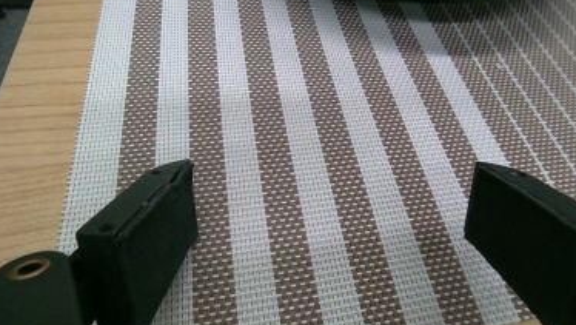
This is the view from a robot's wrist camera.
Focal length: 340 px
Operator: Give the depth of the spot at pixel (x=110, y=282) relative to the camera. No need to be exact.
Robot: Roughly 6 centimeters.
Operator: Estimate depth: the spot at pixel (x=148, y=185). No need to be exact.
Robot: Around 8 centimeters.
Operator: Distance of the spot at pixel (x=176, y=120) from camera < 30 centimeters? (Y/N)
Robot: Y
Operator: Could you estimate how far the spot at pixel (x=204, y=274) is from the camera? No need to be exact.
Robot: Looks like 10 centimeters.
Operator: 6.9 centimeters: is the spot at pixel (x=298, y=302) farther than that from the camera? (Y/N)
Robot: Y
